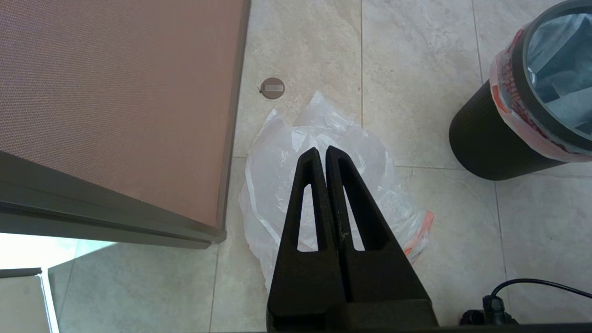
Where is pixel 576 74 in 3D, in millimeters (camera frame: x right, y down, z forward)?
(511, -167, 568)

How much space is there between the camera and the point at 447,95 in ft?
2.660

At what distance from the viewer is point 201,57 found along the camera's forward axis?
1.549 feet

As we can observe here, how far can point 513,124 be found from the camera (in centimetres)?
49.6

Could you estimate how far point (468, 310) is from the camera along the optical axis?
0.597 metres

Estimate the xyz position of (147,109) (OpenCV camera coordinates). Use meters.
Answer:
(-0.147, -0.057, 0.312)

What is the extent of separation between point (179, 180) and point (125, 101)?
155mm

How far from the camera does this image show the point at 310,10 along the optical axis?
35.01 inches

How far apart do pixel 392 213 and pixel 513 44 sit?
0.350 m

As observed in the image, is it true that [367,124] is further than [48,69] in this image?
Yes

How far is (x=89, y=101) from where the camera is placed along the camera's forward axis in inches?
8.81

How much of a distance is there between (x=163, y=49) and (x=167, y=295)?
1.621 feet

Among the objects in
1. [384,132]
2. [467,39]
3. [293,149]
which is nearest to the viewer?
[293,149]

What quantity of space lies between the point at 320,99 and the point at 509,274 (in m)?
0.569

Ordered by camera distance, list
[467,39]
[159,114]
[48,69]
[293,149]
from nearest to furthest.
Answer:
[48,69]
[159,114]
[293,149]
[467,39]

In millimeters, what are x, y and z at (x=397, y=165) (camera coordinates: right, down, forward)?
(239, -3, 738)

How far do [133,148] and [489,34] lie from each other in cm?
98.9

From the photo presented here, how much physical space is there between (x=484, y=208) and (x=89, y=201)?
2.479 feet

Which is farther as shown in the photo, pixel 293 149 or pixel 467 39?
pixel 467 39

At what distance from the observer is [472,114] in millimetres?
614

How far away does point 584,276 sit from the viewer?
2.178 feet

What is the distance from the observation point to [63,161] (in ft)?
0.657

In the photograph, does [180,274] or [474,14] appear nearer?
[180,274]
